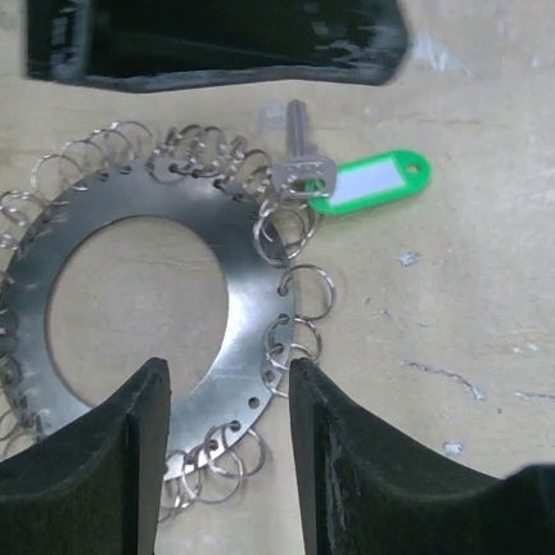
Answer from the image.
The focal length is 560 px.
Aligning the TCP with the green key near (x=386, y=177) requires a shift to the right.
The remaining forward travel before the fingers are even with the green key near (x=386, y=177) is 9.0cm.
